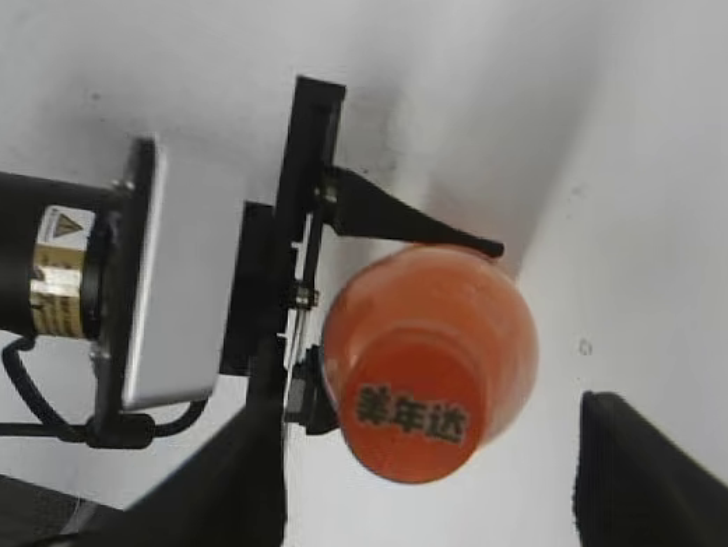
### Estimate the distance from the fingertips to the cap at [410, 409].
Approx. 8 millimetres

